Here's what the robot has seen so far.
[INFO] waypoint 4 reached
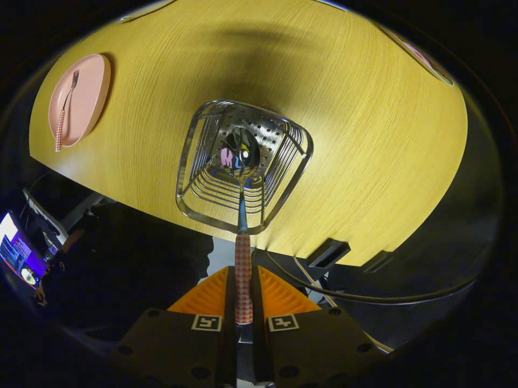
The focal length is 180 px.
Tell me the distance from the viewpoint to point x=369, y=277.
47.1 cm.
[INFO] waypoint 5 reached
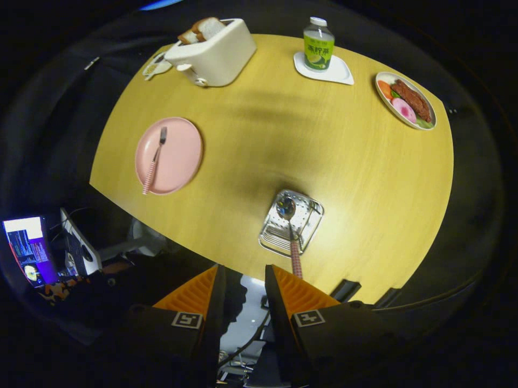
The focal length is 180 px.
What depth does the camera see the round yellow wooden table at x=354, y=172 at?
31.6 cm.
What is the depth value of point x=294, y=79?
32.6 cm.
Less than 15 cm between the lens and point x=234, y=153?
No.
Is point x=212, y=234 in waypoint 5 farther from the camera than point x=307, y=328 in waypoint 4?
Yes.
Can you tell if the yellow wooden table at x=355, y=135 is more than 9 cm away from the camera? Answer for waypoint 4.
Yes.
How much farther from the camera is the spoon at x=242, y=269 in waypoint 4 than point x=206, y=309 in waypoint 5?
4.4 cm.
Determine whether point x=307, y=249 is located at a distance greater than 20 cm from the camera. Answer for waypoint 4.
Yes.
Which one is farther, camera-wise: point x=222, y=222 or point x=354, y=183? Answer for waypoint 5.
Point x=222, y=222.
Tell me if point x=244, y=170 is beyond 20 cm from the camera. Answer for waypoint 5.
Yes.
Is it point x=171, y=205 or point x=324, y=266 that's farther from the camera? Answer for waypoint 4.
Point x=324, y=266.
